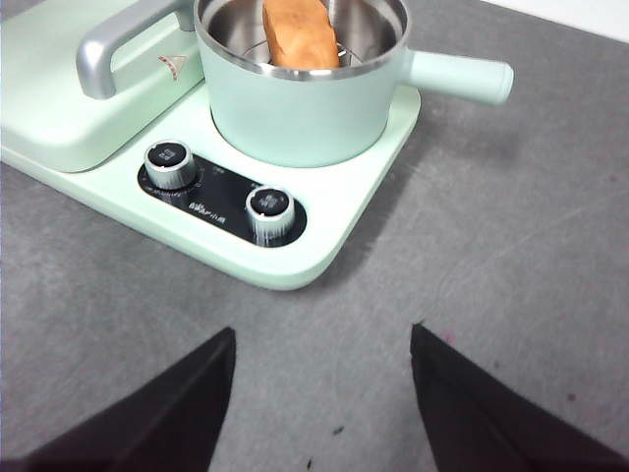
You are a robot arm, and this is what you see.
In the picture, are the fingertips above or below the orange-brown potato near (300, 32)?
below
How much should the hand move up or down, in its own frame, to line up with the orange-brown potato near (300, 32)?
up by 91 mm
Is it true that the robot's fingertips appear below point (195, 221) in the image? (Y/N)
Y
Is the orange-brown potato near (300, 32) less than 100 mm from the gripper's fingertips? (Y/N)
N
